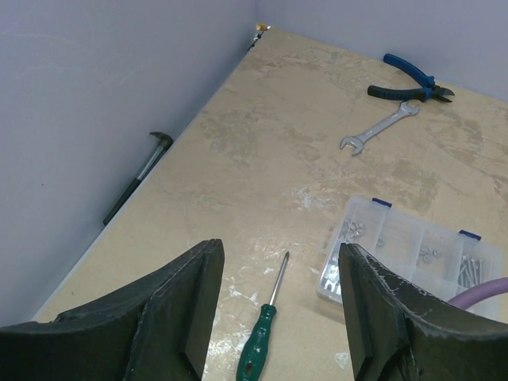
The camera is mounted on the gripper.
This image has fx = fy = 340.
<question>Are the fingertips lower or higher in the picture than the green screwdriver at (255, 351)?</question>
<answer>higher</answer>
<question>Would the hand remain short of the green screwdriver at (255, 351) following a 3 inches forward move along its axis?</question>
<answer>no</answer>
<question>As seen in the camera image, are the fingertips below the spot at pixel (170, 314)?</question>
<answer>no</answer>
